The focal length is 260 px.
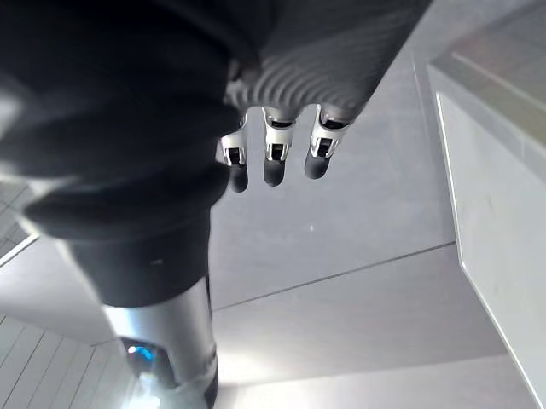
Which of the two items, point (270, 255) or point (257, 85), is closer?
point (257, 85)

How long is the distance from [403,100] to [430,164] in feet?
0.663

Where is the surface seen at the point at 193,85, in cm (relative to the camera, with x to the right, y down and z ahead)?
(-1.2, -2.1, 4.1)

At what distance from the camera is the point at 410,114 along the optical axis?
54.6 centimetres

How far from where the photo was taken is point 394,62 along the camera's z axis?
1.549 ft

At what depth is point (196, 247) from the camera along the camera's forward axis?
0.060 metres

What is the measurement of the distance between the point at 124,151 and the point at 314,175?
6.86 inches

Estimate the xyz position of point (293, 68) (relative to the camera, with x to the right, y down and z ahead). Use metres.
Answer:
(0.007, -0.036, 0.063)

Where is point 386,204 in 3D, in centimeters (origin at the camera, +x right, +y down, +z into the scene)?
(33.5, -2.9, 72.3)

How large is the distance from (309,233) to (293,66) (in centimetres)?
76.8

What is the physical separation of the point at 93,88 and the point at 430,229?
0.899 metres

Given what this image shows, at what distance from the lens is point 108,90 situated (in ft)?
0.118

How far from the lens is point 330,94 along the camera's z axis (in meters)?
0.075

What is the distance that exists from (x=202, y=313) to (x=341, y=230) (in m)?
0.769

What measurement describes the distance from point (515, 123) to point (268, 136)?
10.50 inches

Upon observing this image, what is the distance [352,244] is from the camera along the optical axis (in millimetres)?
831

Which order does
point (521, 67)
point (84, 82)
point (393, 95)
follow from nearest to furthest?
point (84, 82)
point (521, 67)
point (393, 95)

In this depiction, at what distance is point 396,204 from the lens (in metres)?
0.722

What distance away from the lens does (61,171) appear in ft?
0.137

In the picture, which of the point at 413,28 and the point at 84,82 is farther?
the point at 413,28

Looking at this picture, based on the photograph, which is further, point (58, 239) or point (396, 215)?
point (396, 215)

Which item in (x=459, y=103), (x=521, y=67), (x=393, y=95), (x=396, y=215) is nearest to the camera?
(x=521, y=67)

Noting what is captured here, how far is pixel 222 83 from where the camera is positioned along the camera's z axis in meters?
0.046
